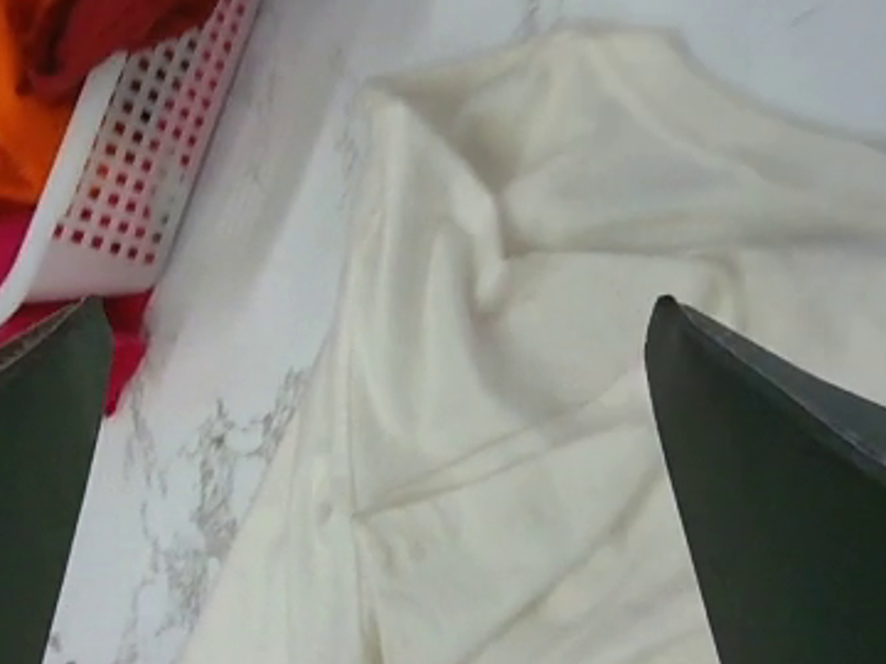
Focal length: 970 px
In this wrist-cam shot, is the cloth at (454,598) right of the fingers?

Yes

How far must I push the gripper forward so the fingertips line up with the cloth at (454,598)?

2.9 cm or so.

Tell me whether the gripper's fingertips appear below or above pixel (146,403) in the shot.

The gripper's fingertips appear above pixel (146,403) in the shot.

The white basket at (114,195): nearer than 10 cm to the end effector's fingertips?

No

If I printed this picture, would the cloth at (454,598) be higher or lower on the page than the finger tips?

The cloth at (454,598) is lower in the picture.

